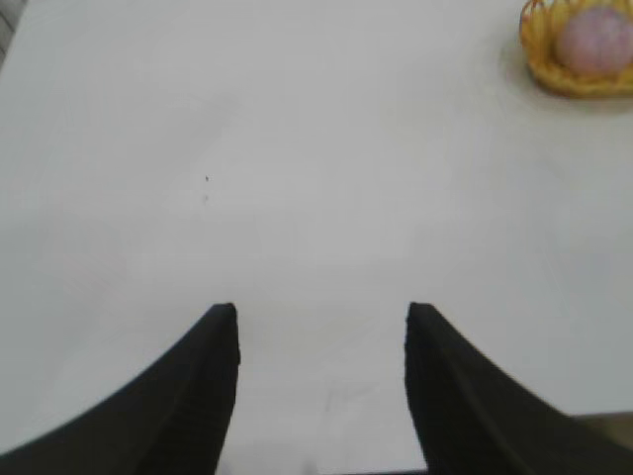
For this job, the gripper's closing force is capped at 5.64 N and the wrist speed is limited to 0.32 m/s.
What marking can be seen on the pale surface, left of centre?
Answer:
There are a couple of tiny dark specks, one just above the other.
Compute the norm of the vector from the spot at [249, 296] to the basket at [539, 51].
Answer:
~318 mm
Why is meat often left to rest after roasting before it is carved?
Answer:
Resting helps the meat keep more of its juices when it is cut.
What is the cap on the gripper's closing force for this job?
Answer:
The closing force is capped at 5.64 N.
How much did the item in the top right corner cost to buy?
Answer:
The photo can't show what it cost, so I can't tell.
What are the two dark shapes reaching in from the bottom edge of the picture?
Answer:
The gripper's fingers
